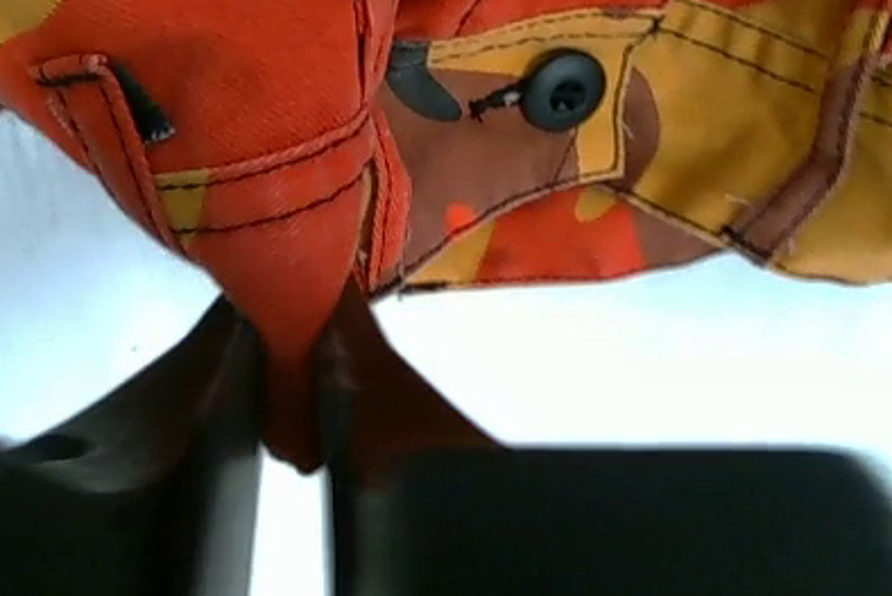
Quick check: width of the black button? (Unit: centimeters)
1.7 cm
What's the range from the camera to the black button? (Unit: centimeters)
17.3 cm
